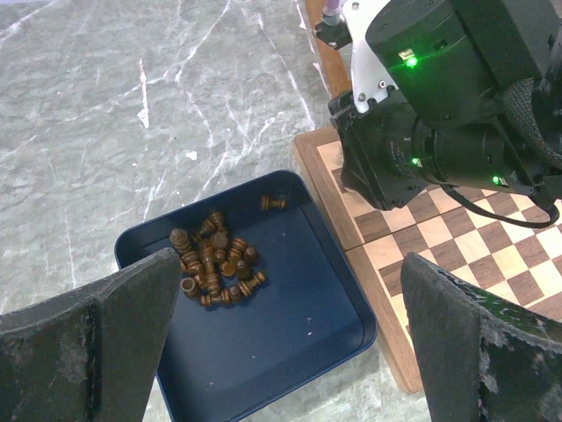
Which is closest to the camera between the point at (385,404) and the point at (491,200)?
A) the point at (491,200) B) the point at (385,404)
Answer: B
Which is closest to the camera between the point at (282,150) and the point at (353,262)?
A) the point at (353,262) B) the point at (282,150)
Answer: A
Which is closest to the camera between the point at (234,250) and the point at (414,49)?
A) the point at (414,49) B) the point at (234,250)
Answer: A
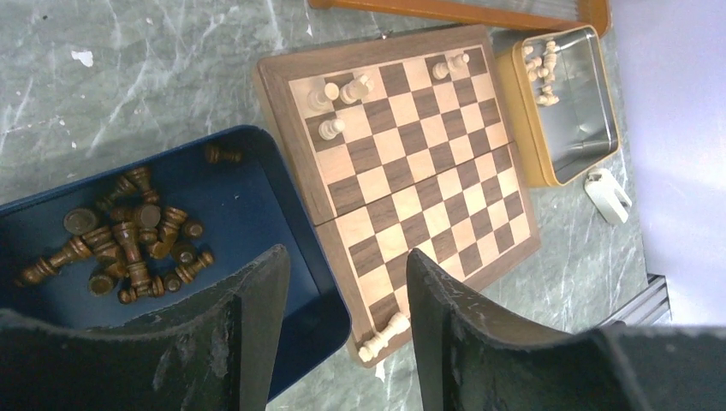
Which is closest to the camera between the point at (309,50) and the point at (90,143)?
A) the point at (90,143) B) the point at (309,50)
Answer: A
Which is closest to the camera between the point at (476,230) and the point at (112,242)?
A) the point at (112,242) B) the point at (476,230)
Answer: A
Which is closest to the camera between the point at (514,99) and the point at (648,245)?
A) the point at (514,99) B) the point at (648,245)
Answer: A
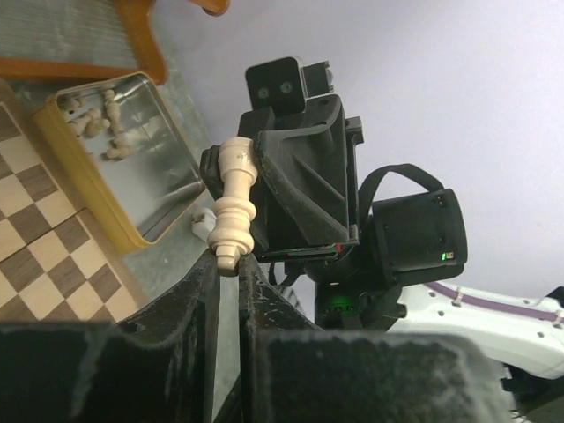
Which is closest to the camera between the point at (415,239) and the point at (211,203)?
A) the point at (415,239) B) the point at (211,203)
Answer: A
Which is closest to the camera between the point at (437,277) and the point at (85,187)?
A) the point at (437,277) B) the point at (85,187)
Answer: A
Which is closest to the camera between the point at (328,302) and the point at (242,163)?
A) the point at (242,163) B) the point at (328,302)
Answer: A
